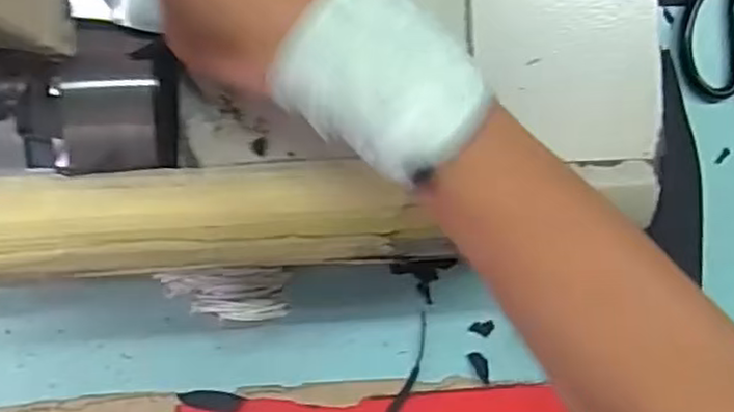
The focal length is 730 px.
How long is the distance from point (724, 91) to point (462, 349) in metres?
0.25

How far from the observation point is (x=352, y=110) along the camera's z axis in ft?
0.82

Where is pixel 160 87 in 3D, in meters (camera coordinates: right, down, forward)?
(-0.089, -0.052, 0.314)

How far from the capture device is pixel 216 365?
18.31 inches

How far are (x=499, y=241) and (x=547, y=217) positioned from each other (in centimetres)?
2.0

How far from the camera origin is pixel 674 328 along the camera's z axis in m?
0.25

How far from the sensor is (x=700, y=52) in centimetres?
48.5

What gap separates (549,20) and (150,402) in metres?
0.33

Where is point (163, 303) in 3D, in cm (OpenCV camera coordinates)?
(-12.5, 5.9, 46.0)

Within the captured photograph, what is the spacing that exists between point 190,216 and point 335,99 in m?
0.11

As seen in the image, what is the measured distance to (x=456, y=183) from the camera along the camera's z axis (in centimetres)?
26.9

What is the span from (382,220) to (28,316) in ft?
0.81

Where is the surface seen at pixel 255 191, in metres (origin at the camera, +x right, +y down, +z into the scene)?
(-0.049, -0.007, 0.324)

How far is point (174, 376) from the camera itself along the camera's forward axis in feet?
1.52

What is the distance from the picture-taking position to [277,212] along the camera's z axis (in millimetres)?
329

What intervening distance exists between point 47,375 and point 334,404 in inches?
6.94

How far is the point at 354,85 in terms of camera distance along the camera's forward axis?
0.810ft

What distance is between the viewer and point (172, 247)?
335 mm
